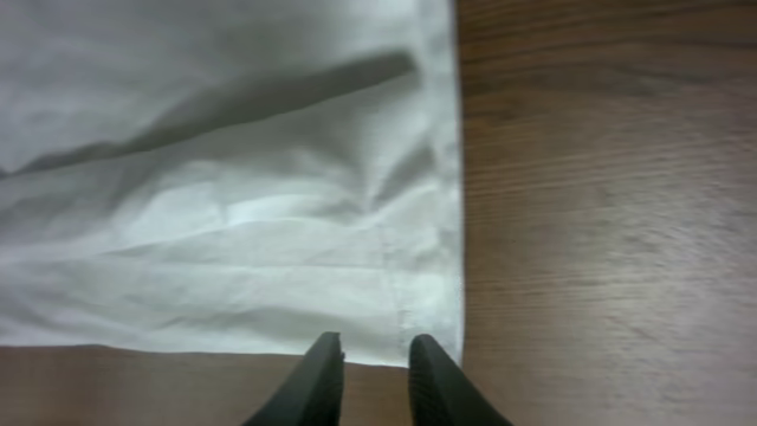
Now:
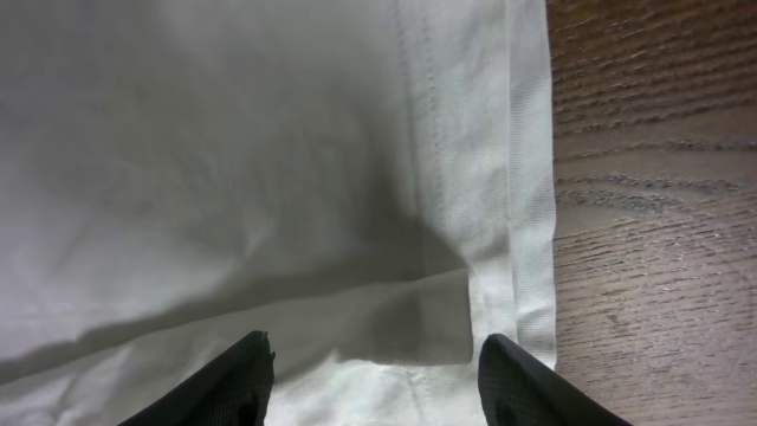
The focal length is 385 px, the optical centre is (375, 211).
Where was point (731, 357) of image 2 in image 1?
[689, 232]
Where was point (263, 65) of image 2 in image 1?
out of view
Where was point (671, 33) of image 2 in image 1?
out of view
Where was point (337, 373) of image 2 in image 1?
[373, 214]
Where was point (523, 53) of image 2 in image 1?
out of view
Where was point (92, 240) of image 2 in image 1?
[186, 88]
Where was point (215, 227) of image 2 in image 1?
[289, 84]
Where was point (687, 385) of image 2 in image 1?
[651, 254]
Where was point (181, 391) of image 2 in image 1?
on the gripper
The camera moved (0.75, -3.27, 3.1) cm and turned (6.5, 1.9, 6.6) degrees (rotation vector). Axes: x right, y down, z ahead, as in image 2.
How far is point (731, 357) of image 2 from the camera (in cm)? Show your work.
In image 1: (689, 232)
Lens distortion: small
With the camera's turn undone = (689, 232) rotated by (-6.5, -1.9, -6.6) degrees = (673, 240)
Shift in y = 240 - 357 = -117 px
Pixels from centre = 240 - 211 = 29 px
Depth = (focal length * move down - pixels from centre * move ahead) / shift = (385 * (-3.27) - 29 * 3.1) / (-117) = (-1258.95 - 89.9) / (-117) = -1348.85 / (-117) = 11.5 cm
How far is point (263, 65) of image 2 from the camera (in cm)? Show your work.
In image 1: out of view, so can't triangulate
Depth by eye ≈ 10.1 cm
